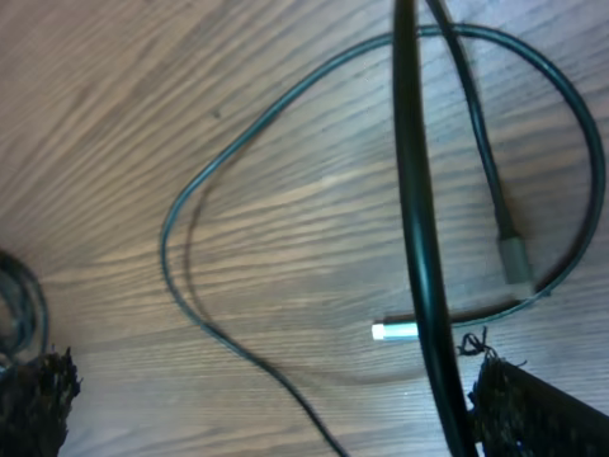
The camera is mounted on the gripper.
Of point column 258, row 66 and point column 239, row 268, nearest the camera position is point column 258, row 66.
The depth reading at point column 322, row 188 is 9.4 inches.
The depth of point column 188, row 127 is 10.3 inches.
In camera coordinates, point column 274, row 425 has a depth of 12.0 inches.
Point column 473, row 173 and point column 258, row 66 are 5.1 inches apart.
